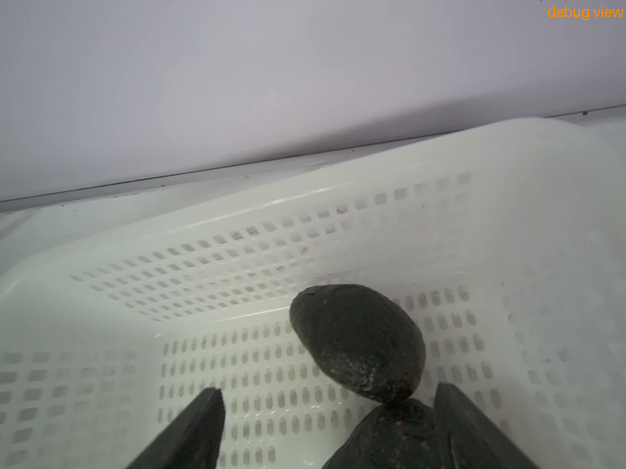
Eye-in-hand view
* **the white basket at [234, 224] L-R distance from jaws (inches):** left 2.0
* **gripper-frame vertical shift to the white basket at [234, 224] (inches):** up 1.0
